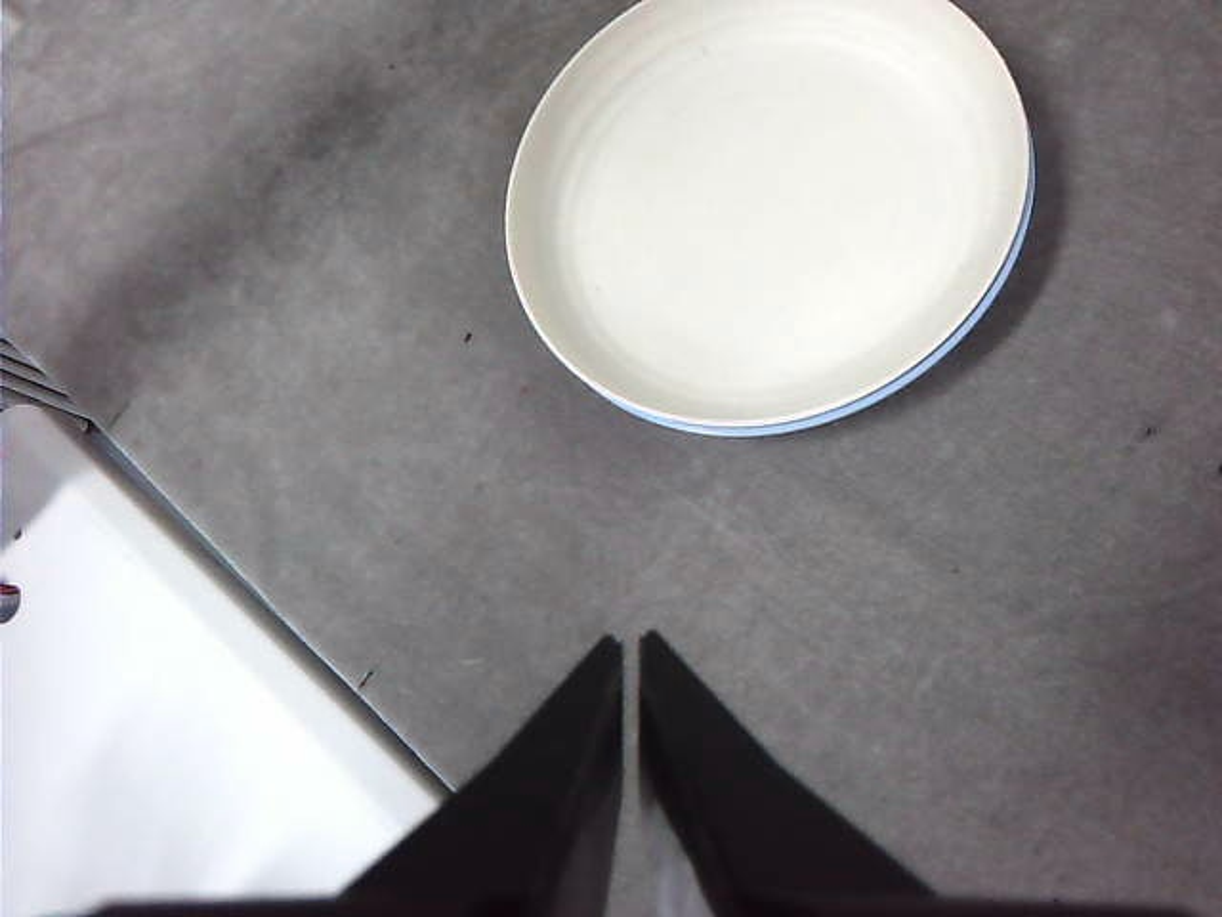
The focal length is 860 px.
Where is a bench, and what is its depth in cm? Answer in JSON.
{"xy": [285, 287], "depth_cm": 45.1}
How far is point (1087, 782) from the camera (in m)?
0.270
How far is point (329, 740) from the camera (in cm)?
36.2
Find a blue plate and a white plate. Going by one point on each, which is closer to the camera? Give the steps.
Blue plate: pixel (993, 287), depth ≈ 29.7 cm
White plate: pixel (776, 201), depth ≈ 36.1 cm
Depths: 29.7 < 36.1
Answer: blue plate
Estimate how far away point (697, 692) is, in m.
0.102
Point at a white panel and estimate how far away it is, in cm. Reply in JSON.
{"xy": [172, 726], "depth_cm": 39.1}
